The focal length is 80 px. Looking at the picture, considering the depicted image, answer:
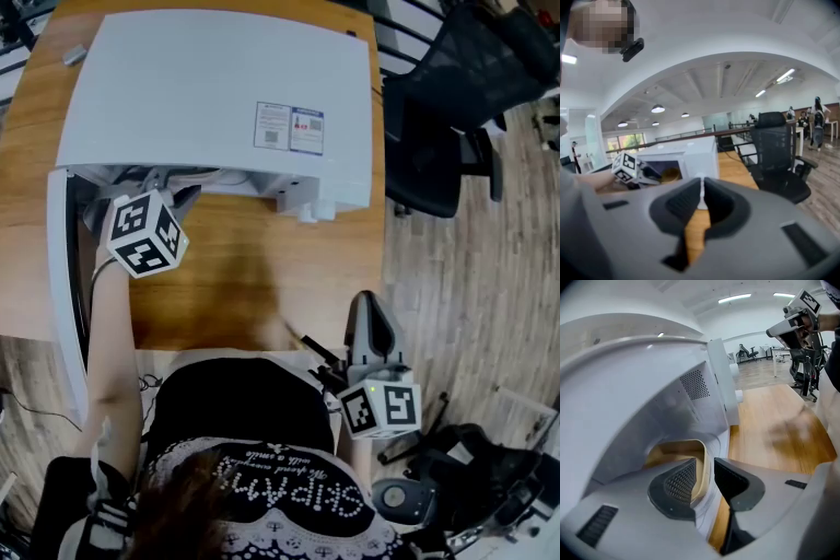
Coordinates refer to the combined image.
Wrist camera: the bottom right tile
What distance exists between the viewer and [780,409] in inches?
8.86

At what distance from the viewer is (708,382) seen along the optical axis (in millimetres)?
148

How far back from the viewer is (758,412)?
268 millimetres

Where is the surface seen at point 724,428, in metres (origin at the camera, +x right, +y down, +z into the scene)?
(0.067, 0.023, 0.218)

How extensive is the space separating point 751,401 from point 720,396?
0.236 meters

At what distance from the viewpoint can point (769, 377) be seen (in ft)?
5.469

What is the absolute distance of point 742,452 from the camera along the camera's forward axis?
0.202 m

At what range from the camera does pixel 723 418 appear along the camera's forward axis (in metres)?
0.199

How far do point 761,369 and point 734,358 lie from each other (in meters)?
1.930

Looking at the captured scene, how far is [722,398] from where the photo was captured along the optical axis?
189 mm

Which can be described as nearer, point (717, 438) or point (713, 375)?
point (713, 375)

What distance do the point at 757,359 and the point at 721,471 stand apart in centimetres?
513.0

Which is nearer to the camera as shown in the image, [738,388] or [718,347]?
[718,347]

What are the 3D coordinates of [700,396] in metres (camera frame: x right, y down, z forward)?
(0.002, -0.052, 0.175)

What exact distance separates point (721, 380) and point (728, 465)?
0.169 m

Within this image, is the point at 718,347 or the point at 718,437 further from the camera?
the point at 718,437

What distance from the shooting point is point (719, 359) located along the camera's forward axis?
144mm
